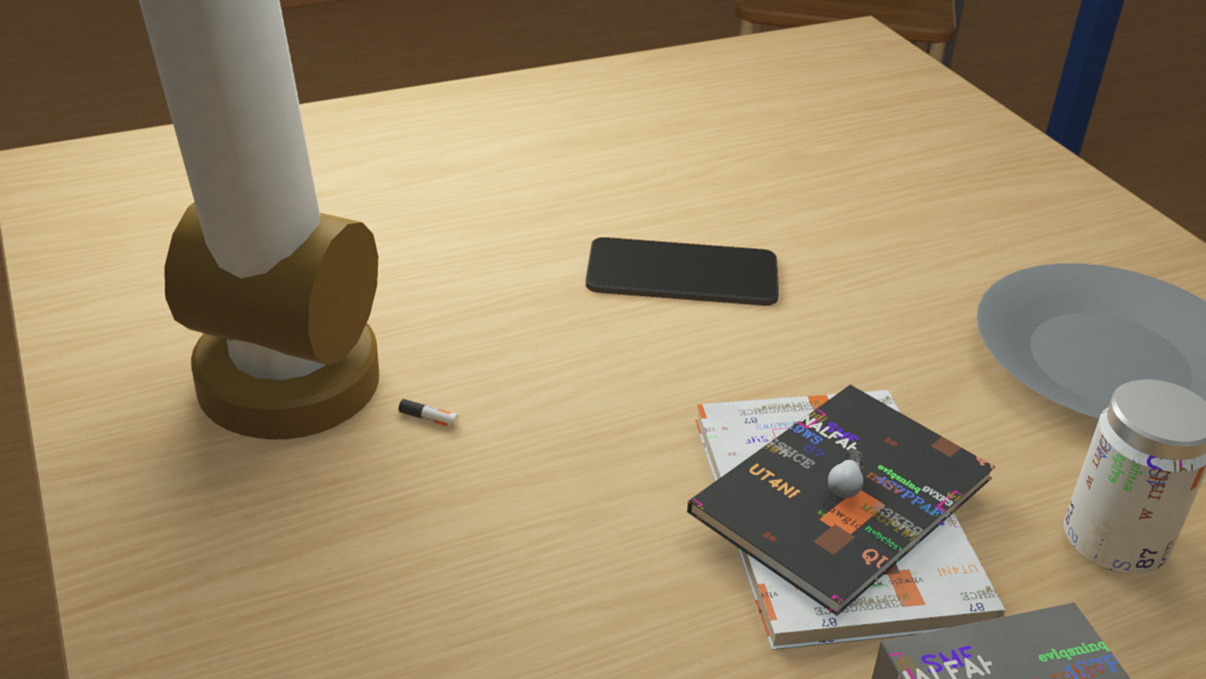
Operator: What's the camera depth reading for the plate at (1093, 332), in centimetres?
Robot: About 104.9 cm
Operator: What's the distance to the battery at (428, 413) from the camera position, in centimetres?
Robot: About 92.8 cm
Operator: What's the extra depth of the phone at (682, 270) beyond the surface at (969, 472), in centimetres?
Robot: About 21.6 cm
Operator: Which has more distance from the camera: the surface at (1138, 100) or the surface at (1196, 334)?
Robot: The surface at (1138, 100)
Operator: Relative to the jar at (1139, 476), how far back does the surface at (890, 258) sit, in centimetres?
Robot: About 34.3 cm
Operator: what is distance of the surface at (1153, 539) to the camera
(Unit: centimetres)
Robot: About 81.5 cm
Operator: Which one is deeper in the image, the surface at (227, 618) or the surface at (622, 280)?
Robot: The surface at (622, 280)
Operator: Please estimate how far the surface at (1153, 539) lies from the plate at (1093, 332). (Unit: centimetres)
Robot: About 27.3 cm
